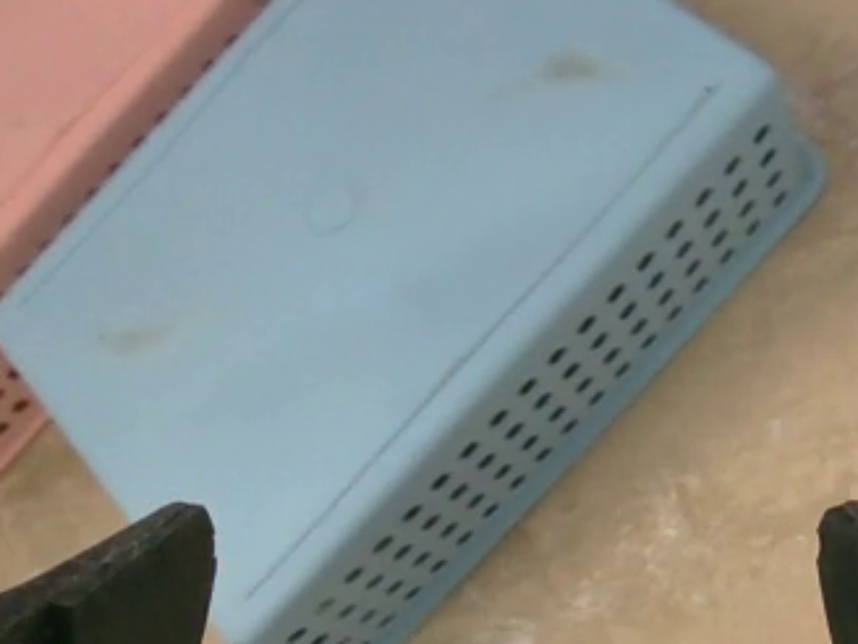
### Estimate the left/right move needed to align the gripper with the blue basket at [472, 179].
0.6 in left.

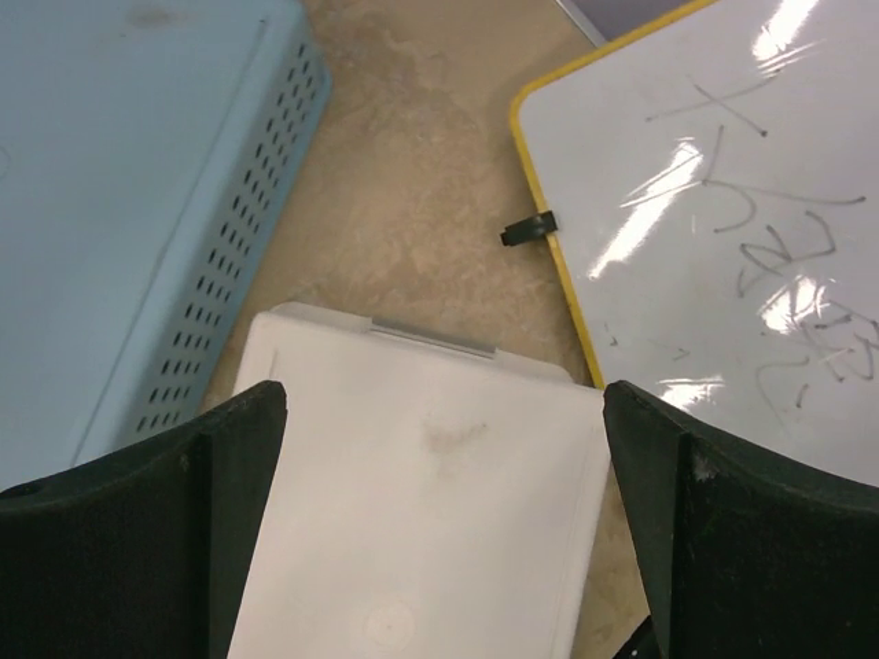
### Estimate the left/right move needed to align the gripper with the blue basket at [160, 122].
5.2 in left.

